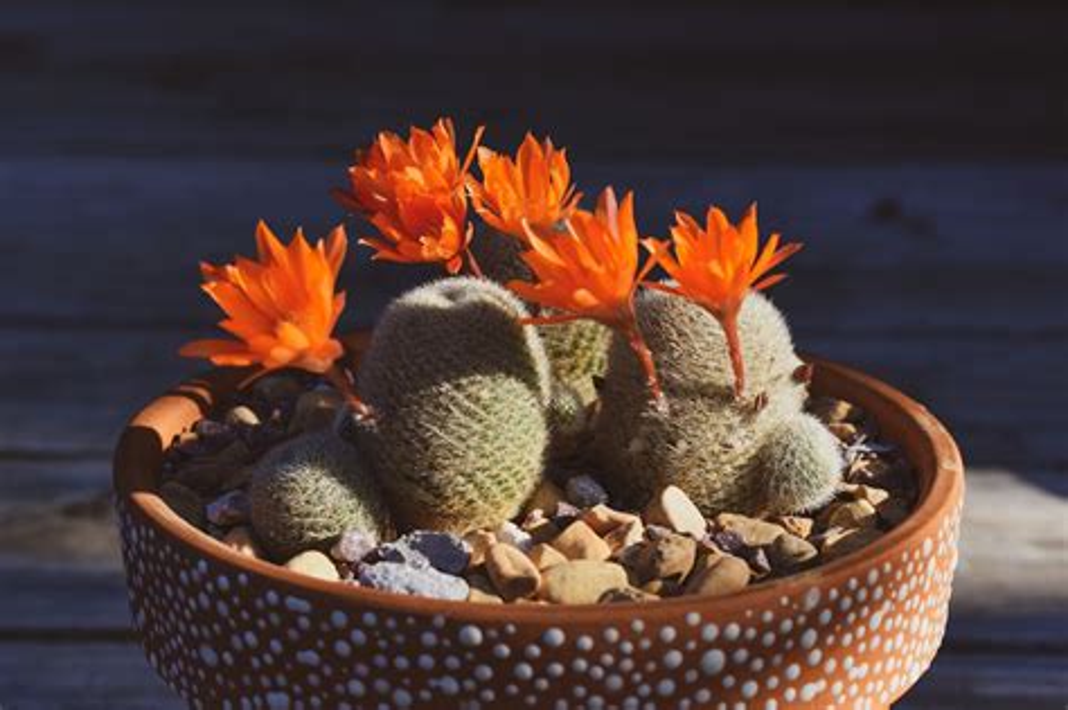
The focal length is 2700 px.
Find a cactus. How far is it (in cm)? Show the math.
Location: (456, 404)
Endpoints: (454, 278), (458, 530)
Size in the image = √((458 − 454)² + (530 − 278)²) = 252 px
True size ≈ 5.6 cm
Depth = focal length × true size ÷ size in the image = 2700 × 5.6 ÷ 252 = 60.0 cm
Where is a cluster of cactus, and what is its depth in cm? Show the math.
Location: (519, 368)
Endpoints: (190, 345), (803, 368)
Size in the image = √((803 − 190)² + (368 − 345)²) = 613 px
True size ≈ 13.8 cm
Depth = focal length × true size ÷ size in the image = 2700 × 13.8 ÷ 613 = 60.8 cm
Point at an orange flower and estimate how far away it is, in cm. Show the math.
Location: (591, 273)
Endpoints: (568, 219), (656, 400)
Size in the image = √((656 − 568)² + (400 − 219)²) = 201 px
True size ≈ 4.3 cm
Depth = focal length × true size ÷ size in the image = 2700 × 4.3 ÷ 201 = 57.8 cm
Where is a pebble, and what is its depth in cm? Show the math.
Location: (413, 580)
Endpoints: (361, 571), (469, 591)
Size in the image = √((469 − 361)² + (591 − 571)²) = 110 px
True size ≈ 2.3 cm
Depth = focal length × true size ÷ size in the image = 2700 × 2.3 ÷ 110 = 56.5 cm
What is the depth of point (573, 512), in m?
0.613
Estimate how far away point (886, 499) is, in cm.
62.4
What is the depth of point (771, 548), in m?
0.592
